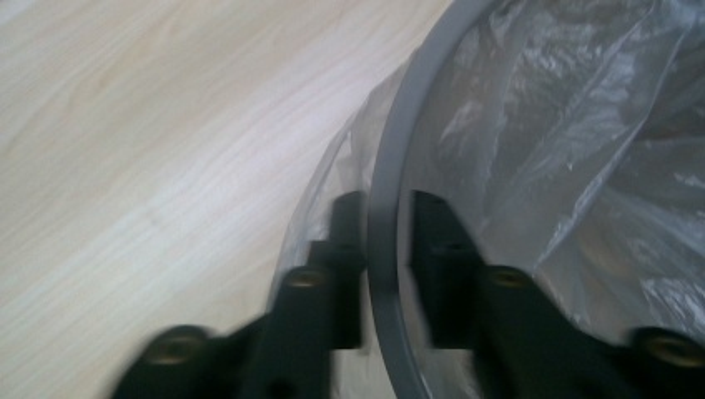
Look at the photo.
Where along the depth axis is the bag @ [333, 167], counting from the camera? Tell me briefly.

The distance from the camera to the bag @ [333, 167] is 14.2 in.

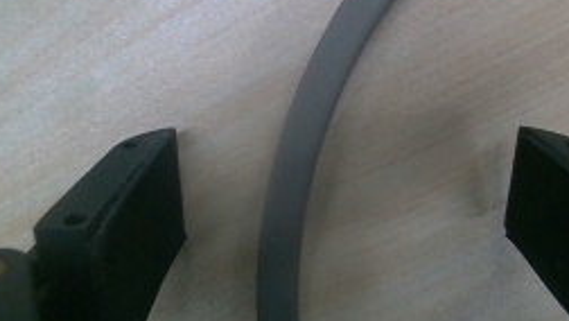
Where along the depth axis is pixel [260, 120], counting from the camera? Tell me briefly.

The distance from the camera to pixel [260, 120] is 4.1 in.

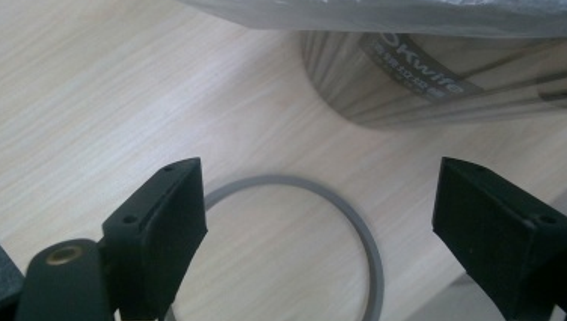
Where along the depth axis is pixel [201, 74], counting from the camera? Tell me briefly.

The distance from the camera to pixel [201, 74] is 12.3 in.

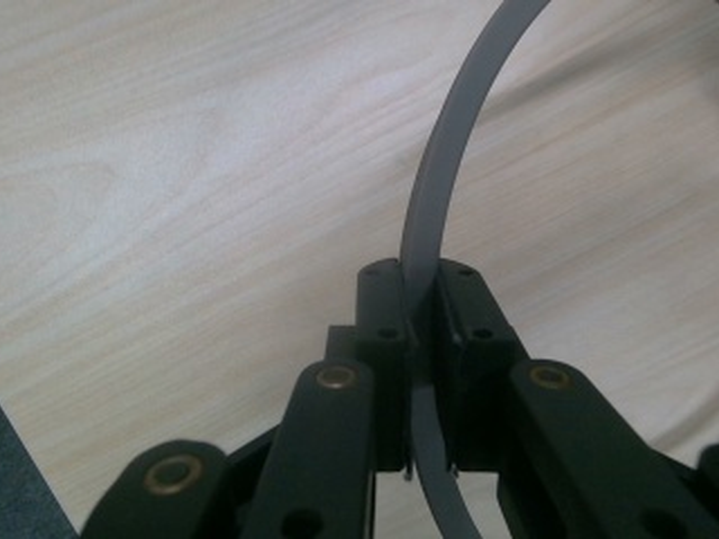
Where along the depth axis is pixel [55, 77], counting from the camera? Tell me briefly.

The distance from the camera to pixel [55, 77] is 6.6 in.

